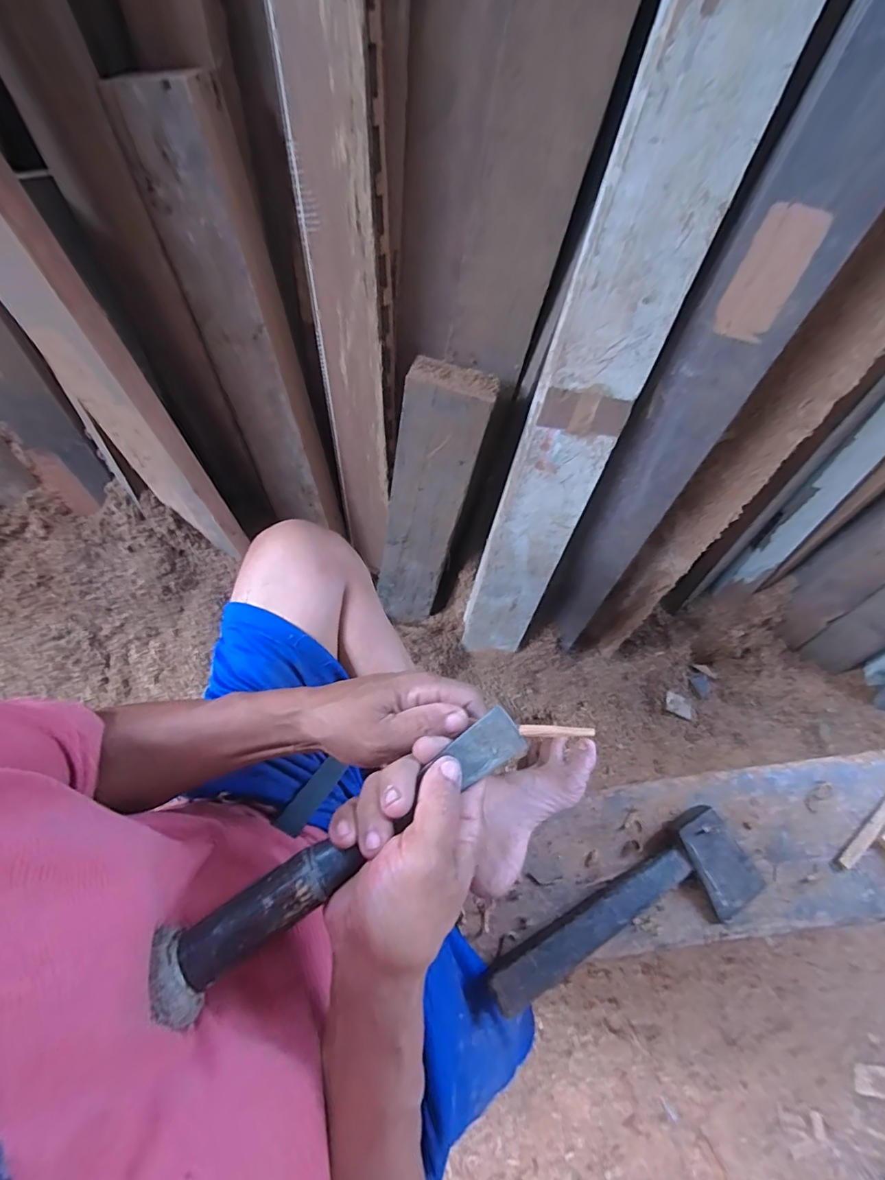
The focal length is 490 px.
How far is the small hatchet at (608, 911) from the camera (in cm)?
55.1
